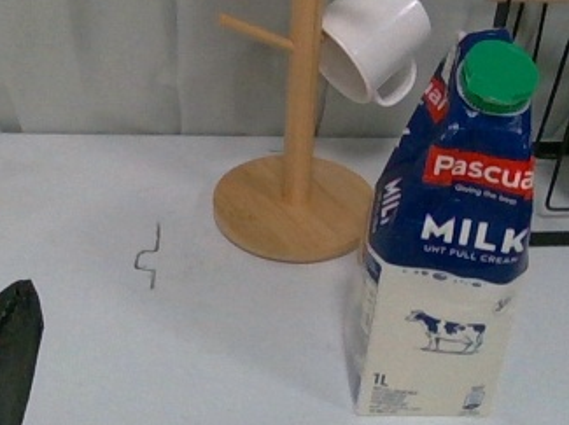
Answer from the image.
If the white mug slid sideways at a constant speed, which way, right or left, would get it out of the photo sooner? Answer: Right
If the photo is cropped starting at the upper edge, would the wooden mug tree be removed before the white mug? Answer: No
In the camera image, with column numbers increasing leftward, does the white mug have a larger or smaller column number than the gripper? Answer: Smaller
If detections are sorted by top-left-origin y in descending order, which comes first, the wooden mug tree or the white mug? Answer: The wooden mug tree
